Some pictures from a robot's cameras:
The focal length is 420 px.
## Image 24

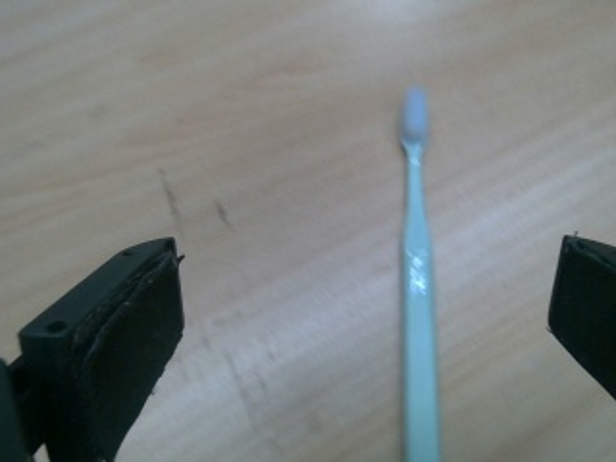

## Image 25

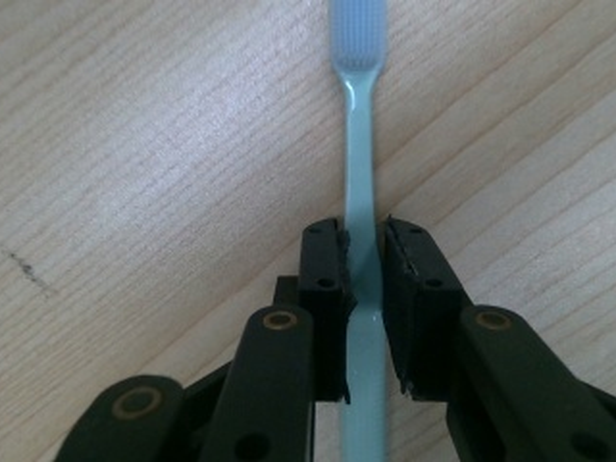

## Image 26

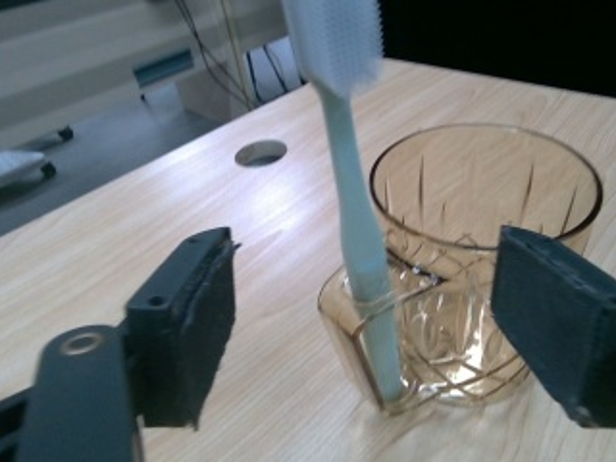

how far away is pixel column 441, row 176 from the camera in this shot about 19.0 centimeters
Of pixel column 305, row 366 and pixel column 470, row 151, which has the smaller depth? pixel column 470, row 151
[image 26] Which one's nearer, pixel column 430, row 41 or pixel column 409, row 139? pixel column 409, row 139
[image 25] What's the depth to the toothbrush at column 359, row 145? about 10.2 centimeters
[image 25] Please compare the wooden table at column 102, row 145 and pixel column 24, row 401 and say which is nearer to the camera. the wooden table at column 102, row 145
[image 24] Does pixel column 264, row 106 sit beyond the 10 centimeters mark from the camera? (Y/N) Y
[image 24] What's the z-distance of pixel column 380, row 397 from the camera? about 16.1 centimeters
